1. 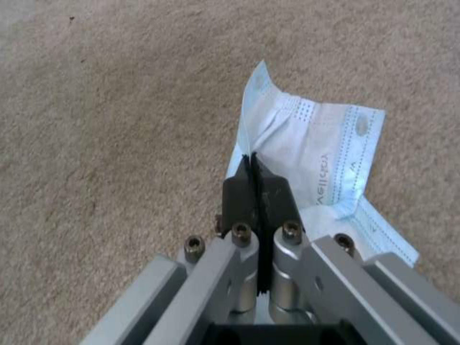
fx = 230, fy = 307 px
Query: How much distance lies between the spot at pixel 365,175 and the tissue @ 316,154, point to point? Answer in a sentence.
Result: Taking depth into account, the spot at pixel 365,175 and the tissue @ 316,154 are 31 mm apart.
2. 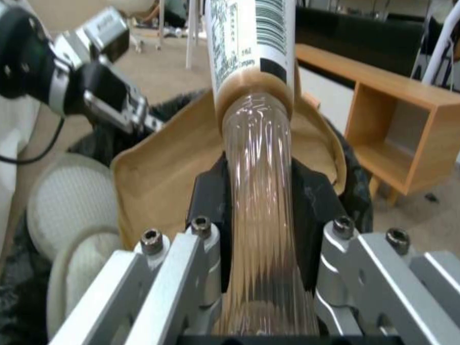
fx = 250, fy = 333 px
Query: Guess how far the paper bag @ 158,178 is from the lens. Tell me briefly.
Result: The paper bag @ 158,178 sits 209 mm from the camera.
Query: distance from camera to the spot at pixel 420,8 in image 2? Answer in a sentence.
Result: The range from the camera to the spot at pixel 420,8 in image 2 is 2101 mm.
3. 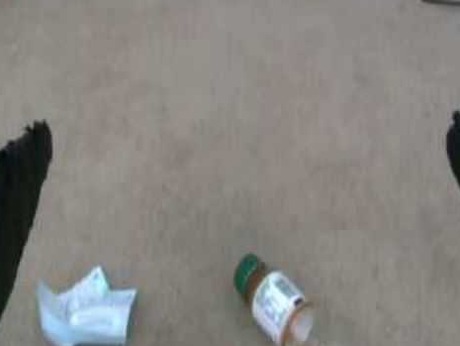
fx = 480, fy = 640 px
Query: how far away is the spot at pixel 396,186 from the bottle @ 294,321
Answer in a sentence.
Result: The real-world distance between the bottle @ 294,321 and the spot at pixel 396,186 is approximately 273 mm.
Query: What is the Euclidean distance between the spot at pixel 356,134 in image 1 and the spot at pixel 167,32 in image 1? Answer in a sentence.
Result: The straight-line distance between the spot at pixel 356,134 in image 1 and the spot at pixel 167,32 in image 1 is 223 mm.
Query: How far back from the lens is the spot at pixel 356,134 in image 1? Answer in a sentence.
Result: The spot at pixel 356,134 in image 1 is at a depth of 148 mm.
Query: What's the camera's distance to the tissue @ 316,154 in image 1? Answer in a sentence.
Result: Along the camera's viewing axis, the tissue @ 316,154 in image 1 is 155 mm out.
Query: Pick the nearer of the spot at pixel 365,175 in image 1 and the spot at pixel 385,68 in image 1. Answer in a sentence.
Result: When the spot at pixel 365,175 in image 1 and the spot at pixel 385,68 in image 1 are compared by distance to the camera, the closer is the spot at pixel 365,175 in image 1.
